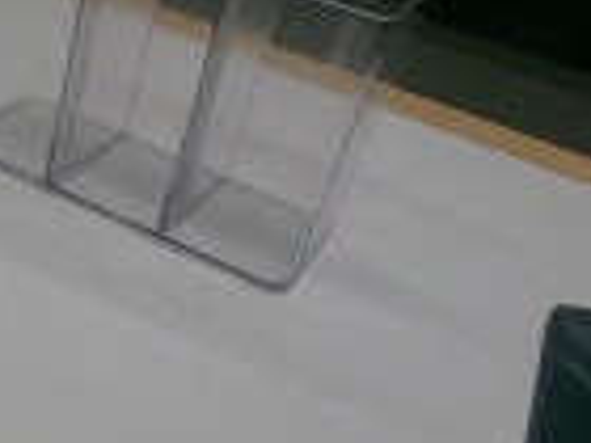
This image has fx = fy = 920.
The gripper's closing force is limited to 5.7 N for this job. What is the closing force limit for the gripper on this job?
The gripper's closing force is limited to 5.7 N.
Would the point at (61,116) be more than 10 cm from the camera in this shot? (yes/no)
Yes.
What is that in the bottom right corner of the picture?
A dark greenish object with rounded edges
Can you tell me whether the point at (576,65) or the holder at (187,44) is closer to the camera? Reply in plain English.
From the camera's viewpoint, the closer of the point at (576,65) and the holder at (187,44) is the holder at (187,44).
I'd like the distance from the camera to the point at (35,246). Reply in plain English.
The depth of the point at (35,246) is 26.6 cm.
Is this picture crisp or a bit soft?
It is rather soft and blurry, with little fine detail.
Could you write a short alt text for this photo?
A clear plastic piece with dividers stands on a white surface, with a dark object at the lower right.
What's the distance from my viewpoint to the point at (390,204)? Reply in plain English.
The distance between the camera and the point at (390,204) comes out to 37.0 cm.
